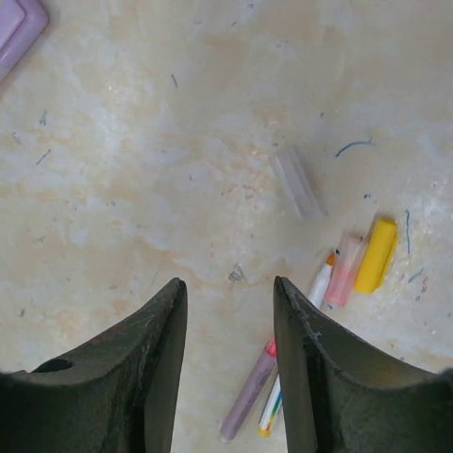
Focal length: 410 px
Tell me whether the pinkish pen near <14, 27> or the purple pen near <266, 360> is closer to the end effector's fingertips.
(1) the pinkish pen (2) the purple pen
(2) the purple pen
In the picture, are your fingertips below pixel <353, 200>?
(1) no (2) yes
(2) yes
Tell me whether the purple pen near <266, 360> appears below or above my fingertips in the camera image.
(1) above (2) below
(2) below
